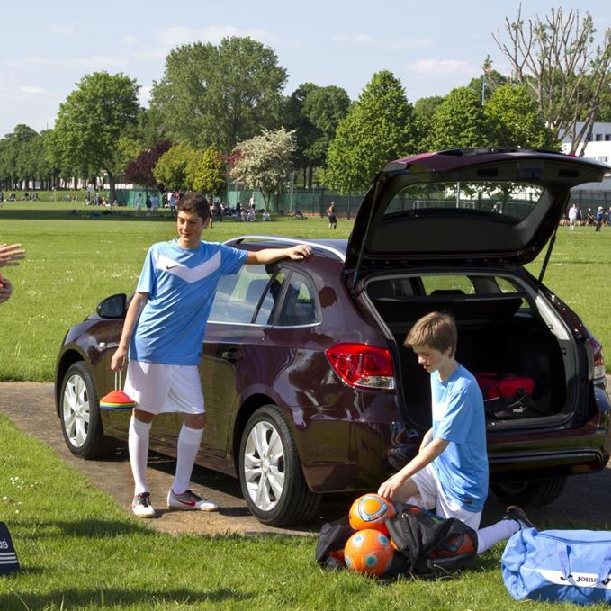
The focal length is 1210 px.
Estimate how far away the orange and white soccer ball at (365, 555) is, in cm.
573.4
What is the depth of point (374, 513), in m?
5.89
